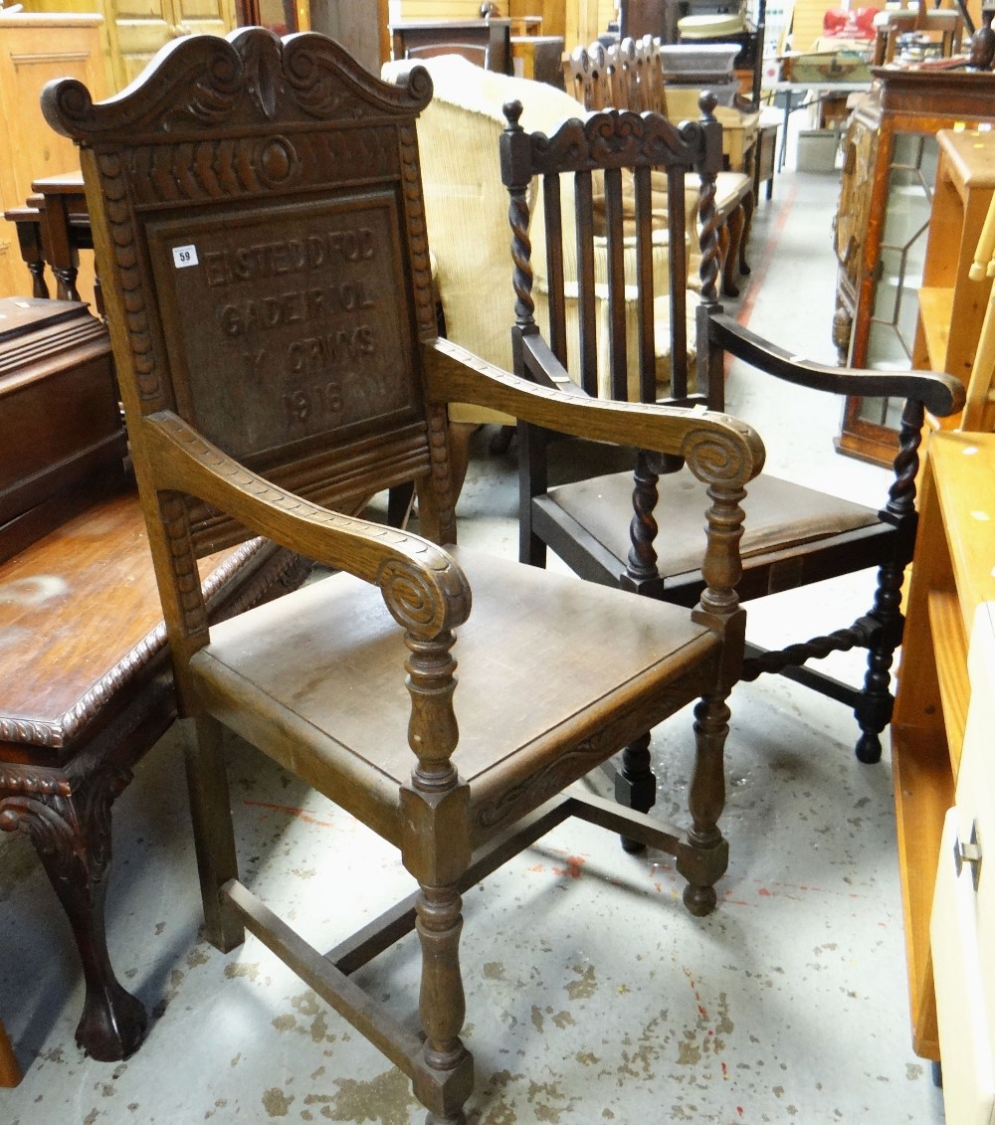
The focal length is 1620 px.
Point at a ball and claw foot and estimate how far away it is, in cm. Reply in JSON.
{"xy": [111, 1025], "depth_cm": 189.4}
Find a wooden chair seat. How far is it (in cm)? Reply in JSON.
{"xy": [379, 710], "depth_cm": 177.1}
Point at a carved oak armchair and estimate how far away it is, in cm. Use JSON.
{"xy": [659, 491], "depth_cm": 233.2}
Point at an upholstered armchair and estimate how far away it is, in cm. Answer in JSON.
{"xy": [484, 211], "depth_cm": 300.4}
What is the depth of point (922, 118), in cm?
319.7
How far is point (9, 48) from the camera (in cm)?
360.6
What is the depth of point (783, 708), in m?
2.54
